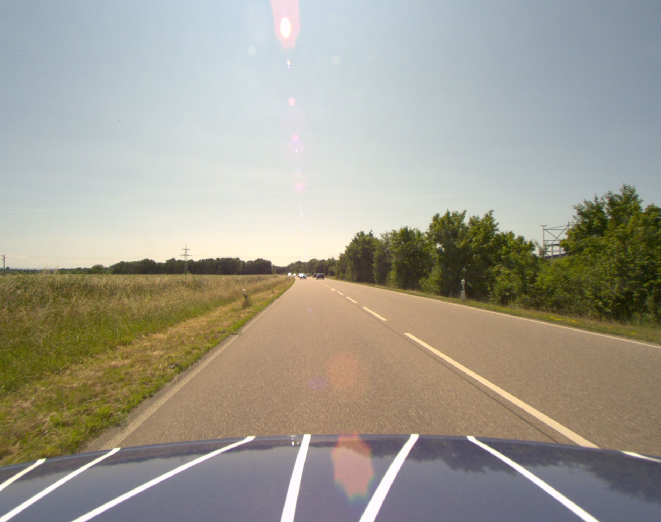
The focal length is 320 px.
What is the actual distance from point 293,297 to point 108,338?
1486 cm

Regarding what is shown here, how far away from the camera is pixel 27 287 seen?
8.58m

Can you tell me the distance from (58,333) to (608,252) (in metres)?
17.2

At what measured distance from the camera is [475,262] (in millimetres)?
21812

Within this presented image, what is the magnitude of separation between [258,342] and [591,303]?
1053 centimetres

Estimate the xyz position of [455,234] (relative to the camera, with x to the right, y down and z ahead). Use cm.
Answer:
(736, -155, 1974)

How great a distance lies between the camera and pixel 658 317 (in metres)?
8.96

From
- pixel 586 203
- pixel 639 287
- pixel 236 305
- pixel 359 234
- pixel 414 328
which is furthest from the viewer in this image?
pixel 359 234

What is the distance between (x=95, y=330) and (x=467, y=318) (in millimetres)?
10985

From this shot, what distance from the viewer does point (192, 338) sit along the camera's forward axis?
8.46 m

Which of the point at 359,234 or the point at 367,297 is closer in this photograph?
the point at 367,297

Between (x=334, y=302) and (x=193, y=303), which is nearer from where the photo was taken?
(x=193, y=303)

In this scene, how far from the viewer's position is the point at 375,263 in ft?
135

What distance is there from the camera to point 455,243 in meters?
19.3

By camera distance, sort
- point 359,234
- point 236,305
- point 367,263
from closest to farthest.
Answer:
1. point 236,305
2. point 367,263
3. point 359,234

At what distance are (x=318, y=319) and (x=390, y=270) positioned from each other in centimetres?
2708

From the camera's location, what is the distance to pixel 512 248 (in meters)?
21.3

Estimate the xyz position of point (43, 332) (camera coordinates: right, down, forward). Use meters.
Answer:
(-5.81, 1.44, 5.96)

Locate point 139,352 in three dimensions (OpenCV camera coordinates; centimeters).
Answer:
(-422, 201, 662)

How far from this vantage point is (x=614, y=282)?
406 inches

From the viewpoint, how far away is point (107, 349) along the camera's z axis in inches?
257

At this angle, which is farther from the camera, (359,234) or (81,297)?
(359,234)

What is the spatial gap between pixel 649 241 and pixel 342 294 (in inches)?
617
